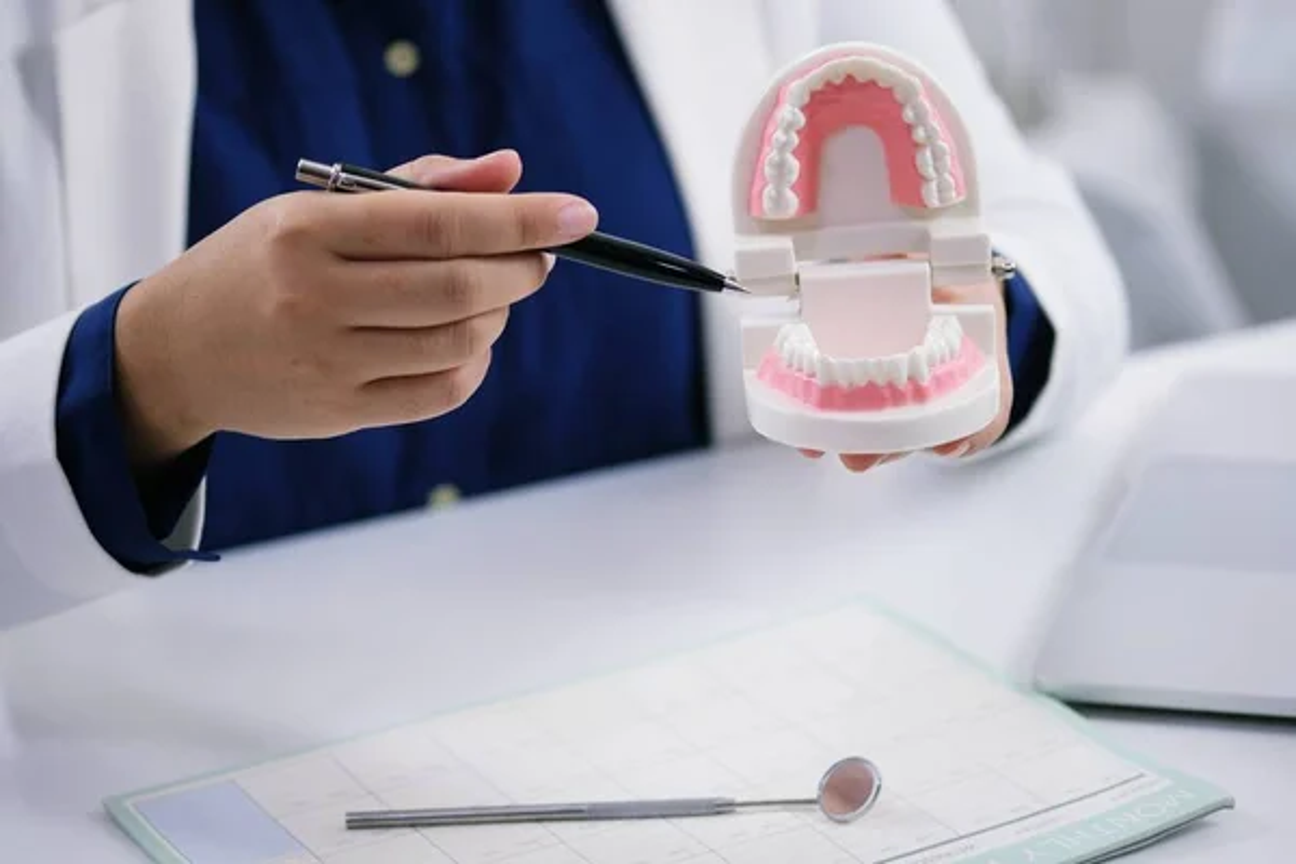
the dental mirror at pixel (830,800) max extent = 0.16 m
true length of the pen at pixel (573,251) = 0.14 m
